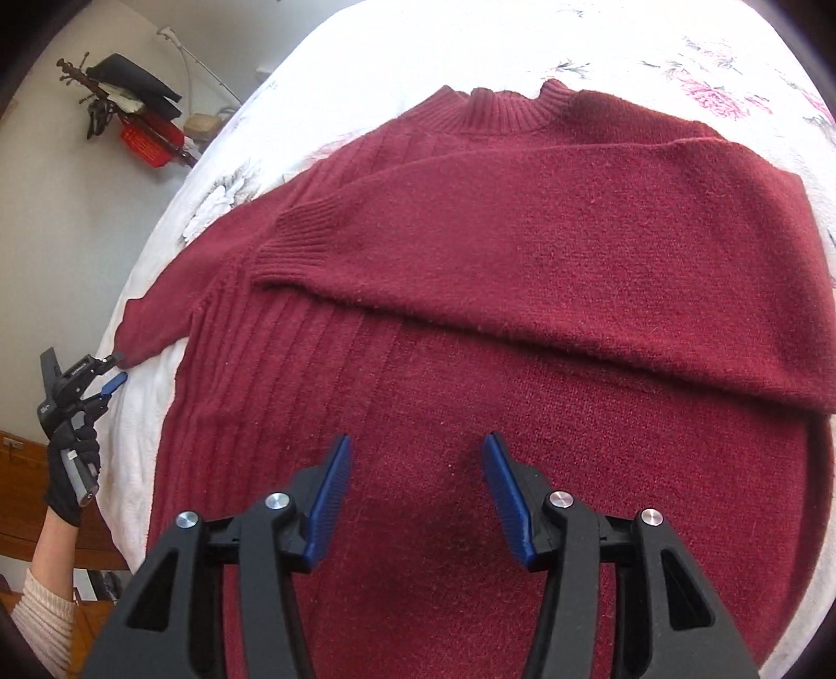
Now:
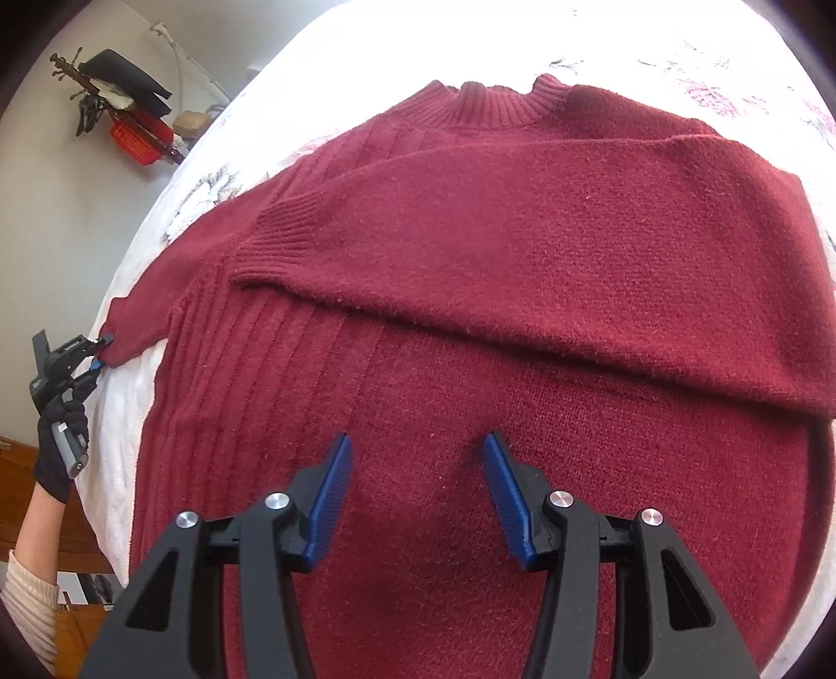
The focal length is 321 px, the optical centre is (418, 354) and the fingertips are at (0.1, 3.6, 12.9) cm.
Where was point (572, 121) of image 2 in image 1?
[578, 126]
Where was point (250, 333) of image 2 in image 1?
[272, 331]
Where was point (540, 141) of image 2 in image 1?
[547, 146]
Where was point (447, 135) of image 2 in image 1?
[458, 140]
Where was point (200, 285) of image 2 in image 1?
[221, 285]
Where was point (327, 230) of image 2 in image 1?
[346, 233]
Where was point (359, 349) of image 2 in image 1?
[377, 346]
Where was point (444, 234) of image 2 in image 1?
[457, 237]
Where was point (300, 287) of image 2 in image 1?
[321, 288]
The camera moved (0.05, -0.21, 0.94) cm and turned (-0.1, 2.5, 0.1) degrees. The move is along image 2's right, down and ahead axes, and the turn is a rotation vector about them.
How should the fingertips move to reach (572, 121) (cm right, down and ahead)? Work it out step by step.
In image 1: (578, 126)
Lens distortion: too large to triangulate
Depth ≈ 14.9 cm
Right of the camera ≈ 10.0 cm
Down from the camera ≈ -15.2 cm
Offset = (right, down, depth) − fingertips = (10.0, -15.2, 14.9) − (0.1, 3.6, 12.9) = (9.9, -18.8, 2.0) cm
Is that point where the fingertips would close? no
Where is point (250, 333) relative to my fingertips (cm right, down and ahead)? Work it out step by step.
In image 1: (272, 331)
Lens distortion: too large to triangulate
Depth ≈ 17.7 cm
Right of the camera ≈ -10.3 cm
Down from the camera ≈ -1.3 cm
Offset = (right, down, depth) − fingertips = (-10.3, -1.3, 17.7) − (0.1, 3.6, 12.9) = (-10.4, -4.9, 4.8) cm
Is that point where the fingertips would close? no
